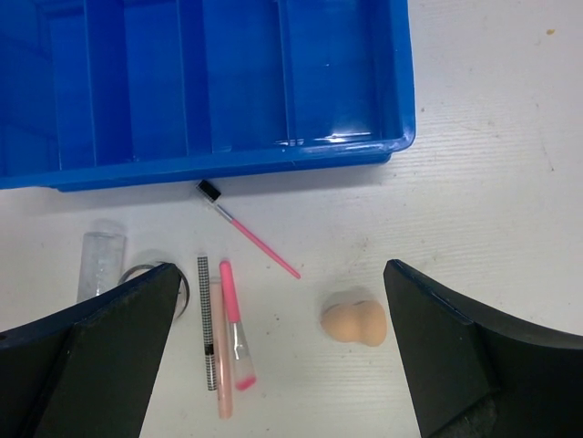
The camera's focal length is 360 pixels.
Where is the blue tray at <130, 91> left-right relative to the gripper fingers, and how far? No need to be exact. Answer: left 155 millimetres
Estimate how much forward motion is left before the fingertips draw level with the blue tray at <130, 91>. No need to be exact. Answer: 247 millimetres
